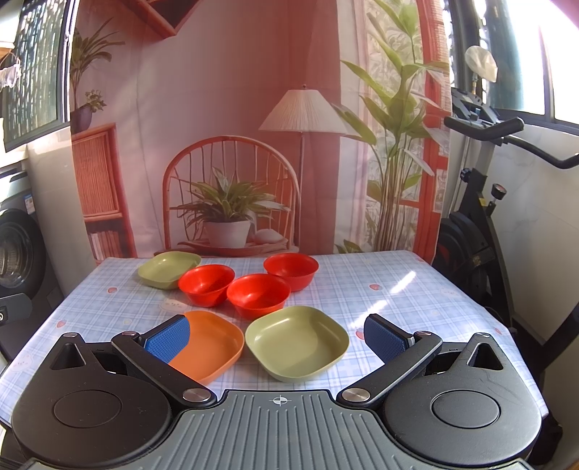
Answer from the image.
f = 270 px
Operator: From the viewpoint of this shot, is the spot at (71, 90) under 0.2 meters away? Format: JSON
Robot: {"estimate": false}
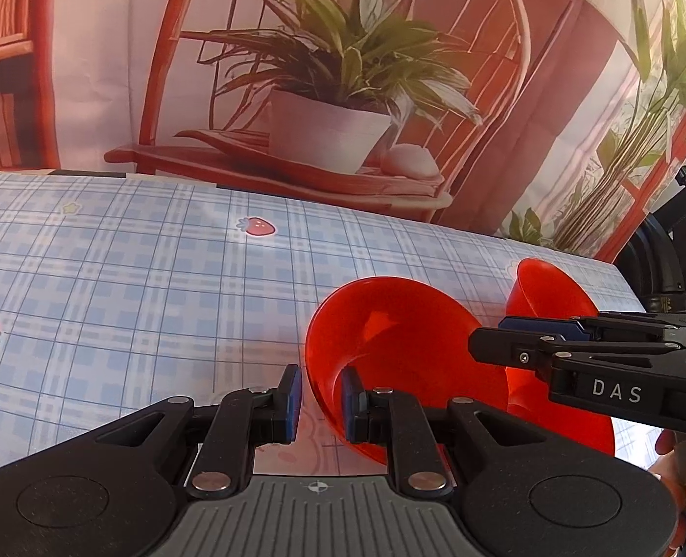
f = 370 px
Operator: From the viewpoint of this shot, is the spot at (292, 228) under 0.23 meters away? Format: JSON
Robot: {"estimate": false}
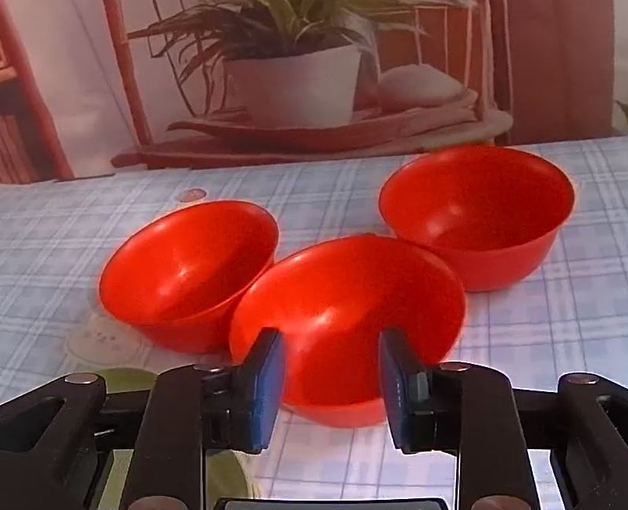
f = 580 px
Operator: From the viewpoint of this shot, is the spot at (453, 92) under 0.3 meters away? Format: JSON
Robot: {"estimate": false}
